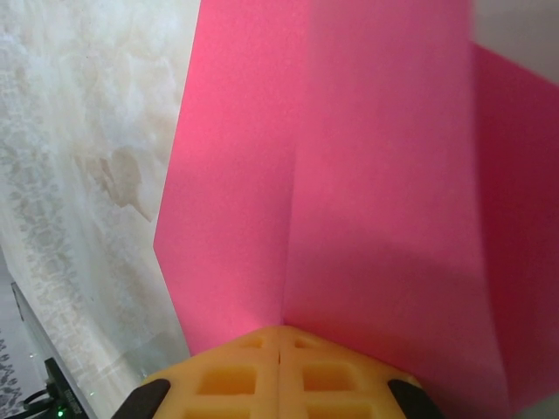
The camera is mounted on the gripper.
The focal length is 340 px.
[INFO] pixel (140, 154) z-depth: 125 millimeters
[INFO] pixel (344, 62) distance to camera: 62 millimeters
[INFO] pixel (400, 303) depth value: 67 millimeters
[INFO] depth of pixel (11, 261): 487 millimeters
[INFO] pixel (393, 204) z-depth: 63 millimeters
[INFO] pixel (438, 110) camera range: 54 millimeters
